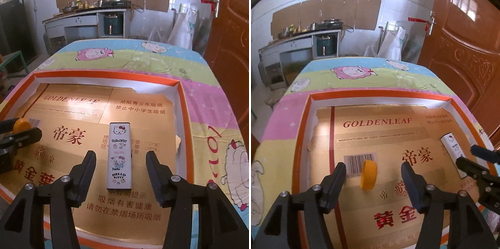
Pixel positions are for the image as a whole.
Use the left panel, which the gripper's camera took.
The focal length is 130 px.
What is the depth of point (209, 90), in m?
0.237
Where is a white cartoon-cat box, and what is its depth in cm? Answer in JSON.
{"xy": [119, 155], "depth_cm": 13.4}
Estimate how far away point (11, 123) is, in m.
0.146
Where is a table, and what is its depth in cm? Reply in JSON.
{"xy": [197, 94], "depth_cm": 22.5}
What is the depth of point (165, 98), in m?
0.202
